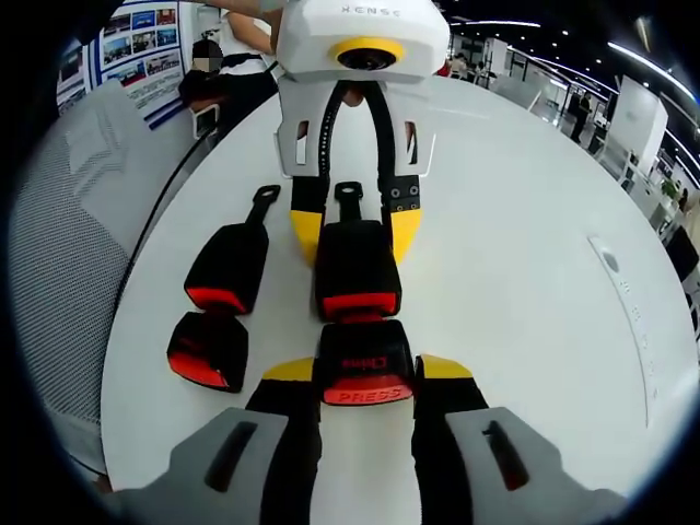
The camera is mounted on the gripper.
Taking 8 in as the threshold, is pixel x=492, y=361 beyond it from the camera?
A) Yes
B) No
B)
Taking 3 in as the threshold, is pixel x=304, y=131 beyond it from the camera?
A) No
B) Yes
B)
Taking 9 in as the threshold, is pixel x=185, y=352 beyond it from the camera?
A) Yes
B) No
B)
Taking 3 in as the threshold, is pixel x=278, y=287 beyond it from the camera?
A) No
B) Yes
B)
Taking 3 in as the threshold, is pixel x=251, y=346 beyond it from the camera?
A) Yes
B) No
A)
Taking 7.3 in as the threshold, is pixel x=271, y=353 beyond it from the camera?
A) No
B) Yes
A)
